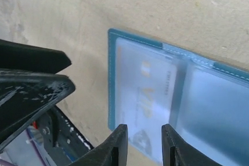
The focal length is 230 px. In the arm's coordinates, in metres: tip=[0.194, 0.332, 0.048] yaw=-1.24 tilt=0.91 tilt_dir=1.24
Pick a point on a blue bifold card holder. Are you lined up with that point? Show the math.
Blue bifold card holder: at (230, 118)
Spot straight below the gripper: (169, 116)
Offset right in the picture: about 0.045 m
Offset up in the picture: about 0.014 m
Picture right, in the arm's axes = (cos(yaw), sin(yaw)) = (cos(-1.24), sin(-1.24)) = (0.325, -0.946)
Picture up, in the arm's axes = (-sin(yaw), cos(yaw)) = (0.946, 0.325)
Move = offset right * picture right + offset up * picture up = 0.045 * (0.325, -0.946) + 0.014 * (0.946, 0.325) = (0.028, -0.038) m
Goal = tip + move = (0.194, 0.332) + (0.028, -0.038) = (0.222, 0.294) m
Length of the move = sqrt(0.028^2 + (-0.038)^2) = 0.047 m
Lined up (within 0.02 m)? 0.047 >= 0.02, so no
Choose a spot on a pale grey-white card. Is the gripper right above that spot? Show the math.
Pale grey-white card: at (146, 95)
Spot straight below the gripper: (169, 116)
Offset right in the picture: about -0.024 m
Offset up in the picture: about 0.011 m
Picture right, in the arm's axes = (cos(yaw), sin(yaw)) = (cos(-1.24), sin(-1.24)) = (0.325, -0.946)
Picture up, in the arm's axes = (-sin(yaw), cos(yaw)) = (0.946, 0.325)
Move = offset right * picture right + offset up * picture up = -0.024 * (0.325, -0.946) + 0.011 * (0.946, 0.325) = (0.003, 0.026) m
Goal = tip + move = (0.194, 0.332) + (0.003, 0.026) = (0.197, 0.358) m
Length of the move = sqrt(0.003^2 + 0.026^2) = 0.026 m
Lined up (within 0.02 m)? 0.026 >= 0.02, so no
